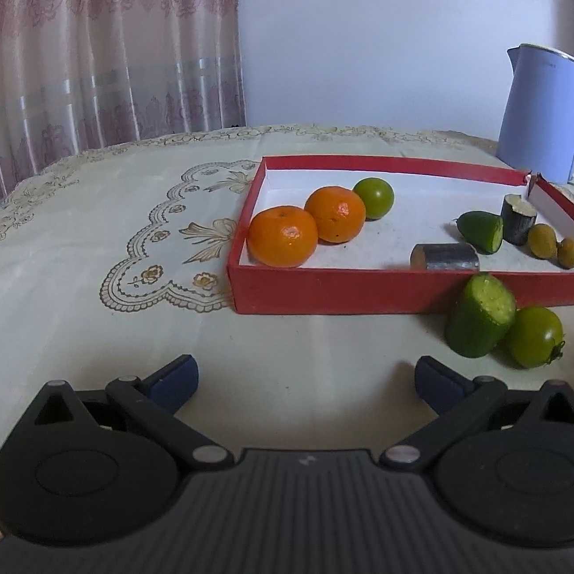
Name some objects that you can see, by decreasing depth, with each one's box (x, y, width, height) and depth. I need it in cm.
- green tomato: [353, 177, 42, 43], 25.2 cm
- dark cylindrical piece: [501, 194, 36, 52], 23.6 cm
- green cucumber piece: [457, 211, 46, 43], 22.5 cm
- small brown fruit: [527, 223, 30, 37], 22.3 cm
- dark cylindrical piece: [410, 243, 70, 28], 17.1 cm
- green cucumber piece: [445, 273, 71, 85], 14.5 cm
- green tomato: [505, 306, 60, 62], 13.8 cm

